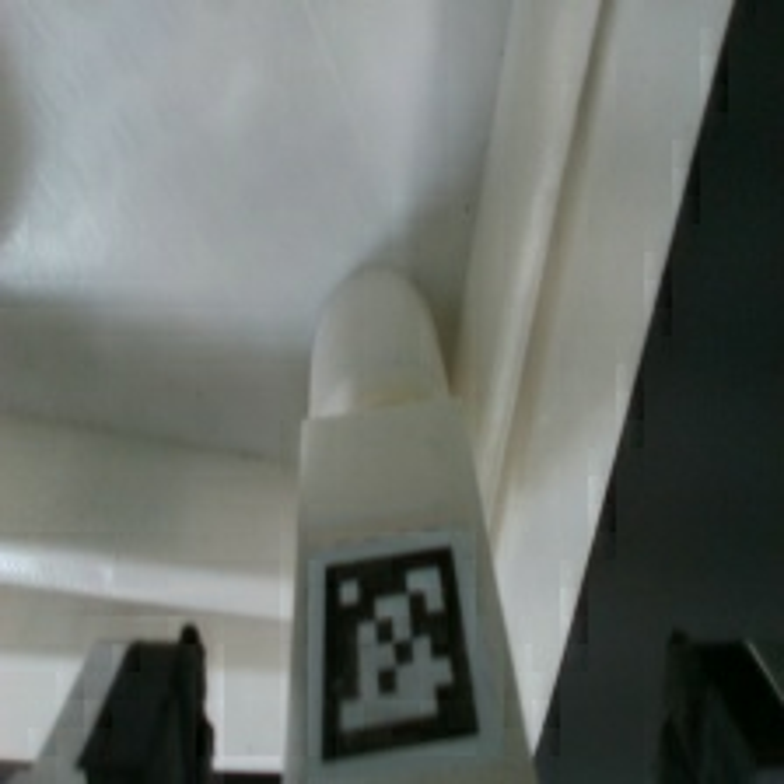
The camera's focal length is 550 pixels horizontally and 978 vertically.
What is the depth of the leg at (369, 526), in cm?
9.4
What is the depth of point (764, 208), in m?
0.15
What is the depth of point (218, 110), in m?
0.12
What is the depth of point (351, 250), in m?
0.14
